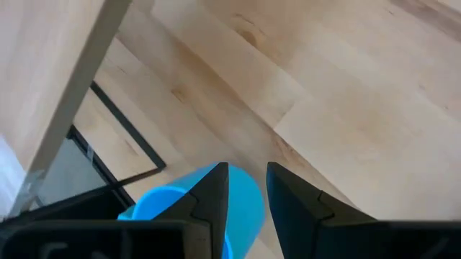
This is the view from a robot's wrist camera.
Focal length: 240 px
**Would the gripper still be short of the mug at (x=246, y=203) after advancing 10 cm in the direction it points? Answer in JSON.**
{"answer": false}

